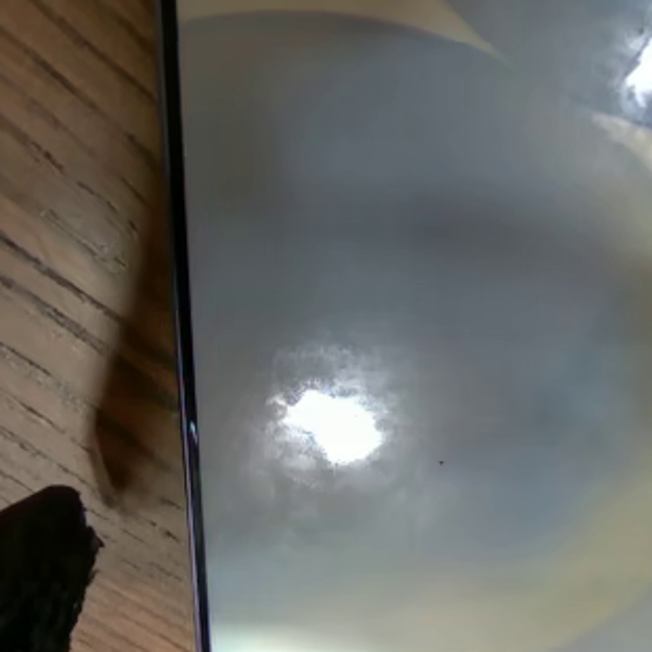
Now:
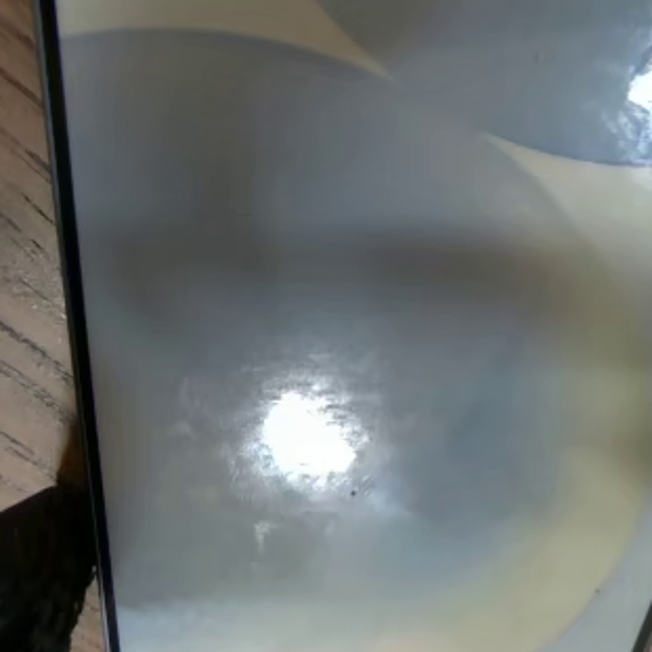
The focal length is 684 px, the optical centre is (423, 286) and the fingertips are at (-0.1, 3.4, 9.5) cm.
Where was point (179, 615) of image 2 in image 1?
[256, 579]
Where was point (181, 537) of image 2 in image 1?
[263, 507]
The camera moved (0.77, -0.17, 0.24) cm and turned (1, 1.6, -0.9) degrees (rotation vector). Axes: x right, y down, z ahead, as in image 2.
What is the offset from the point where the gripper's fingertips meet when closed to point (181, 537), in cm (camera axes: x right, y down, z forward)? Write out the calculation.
In image 1: (263, 507)
Lens distortion: small
Corrected for the turn = (263, 507) rotated by (-1, -1.6, 0.9) degrees = (238, 519)
Disparity in x = 238 - 181 = 57 px
Pixels from centre = 238 - 423 = -185 px
Depth = (focal length * move right - pixels from centre * move ahead) / disparity = (684 * 0.77 - (-185) * 0.24) / 57 = (526.68 - (-44.4)) / 57 = 571.08 / 57 = 10.0 cm
Right of the camera = (x - centre x) * depth / focal length = (181 - 423) * 10.0 / 684 = -3.5 cm
Down from the camera = (y - centre y) * depth / focal length = (537 - 286) * 10.0 / 684 = 3.7 cm
From the fingertips = (right, down, depth) - fingertips = (-3.5, 3.7, 10.0) - (-0.1, 3.4, 9.5) = (-3.4, 0.3, 0.5) cm
Between the fingers? maybe
